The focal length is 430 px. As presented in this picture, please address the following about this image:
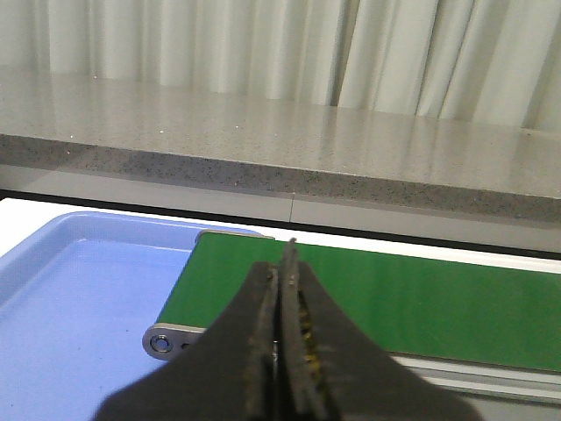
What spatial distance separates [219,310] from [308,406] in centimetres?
27.2

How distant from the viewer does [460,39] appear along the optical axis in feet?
3.62

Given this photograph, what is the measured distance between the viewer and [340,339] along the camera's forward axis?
77 millimetres

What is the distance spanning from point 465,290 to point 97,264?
1.250 ft

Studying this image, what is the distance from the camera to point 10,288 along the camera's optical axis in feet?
1.35

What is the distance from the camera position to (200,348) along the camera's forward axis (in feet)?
0.24

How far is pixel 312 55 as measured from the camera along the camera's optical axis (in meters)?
1.12

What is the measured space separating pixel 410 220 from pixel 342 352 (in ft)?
1.91

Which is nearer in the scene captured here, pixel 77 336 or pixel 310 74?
pixel 77 336

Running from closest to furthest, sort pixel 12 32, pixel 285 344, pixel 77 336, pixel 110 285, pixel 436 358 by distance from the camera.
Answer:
pixel 285 344, pixel 436 358, pixel 77 336, pixel 110 285, pixel 12 32

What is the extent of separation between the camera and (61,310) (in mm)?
404

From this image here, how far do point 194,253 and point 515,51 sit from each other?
1084 millimetres

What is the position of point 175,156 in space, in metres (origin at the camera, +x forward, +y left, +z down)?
(0.598, 0.147, -0.048)

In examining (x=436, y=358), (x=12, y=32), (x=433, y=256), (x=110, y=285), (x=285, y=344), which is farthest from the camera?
(x=12, y=32)

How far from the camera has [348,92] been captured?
3.835 ft

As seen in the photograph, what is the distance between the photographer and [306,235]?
0.62m

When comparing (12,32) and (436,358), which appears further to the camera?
(12,32)

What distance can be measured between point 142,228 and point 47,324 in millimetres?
165

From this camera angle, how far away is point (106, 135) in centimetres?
64.3

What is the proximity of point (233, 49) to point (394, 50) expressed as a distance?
416mm

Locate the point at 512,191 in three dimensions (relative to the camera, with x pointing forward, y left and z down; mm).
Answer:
(600, -320, 1)

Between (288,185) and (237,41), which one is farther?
(237,41)

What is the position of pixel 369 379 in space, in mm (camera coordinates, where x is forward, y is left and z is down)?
(64, -13, 28)
